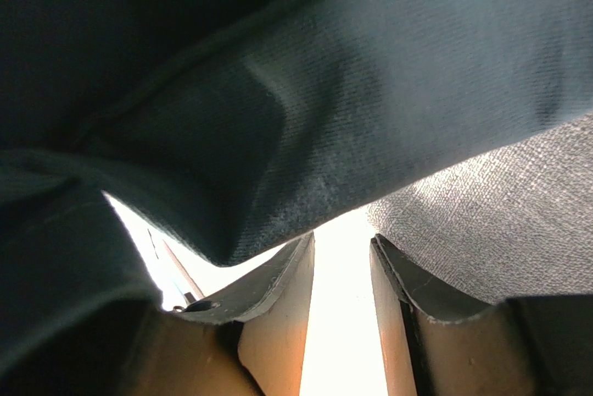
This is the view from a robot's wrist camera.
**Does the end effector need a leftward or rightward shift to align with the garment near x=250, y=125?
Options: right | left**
left

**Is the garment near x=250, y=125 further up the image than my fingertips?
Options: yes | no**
yes

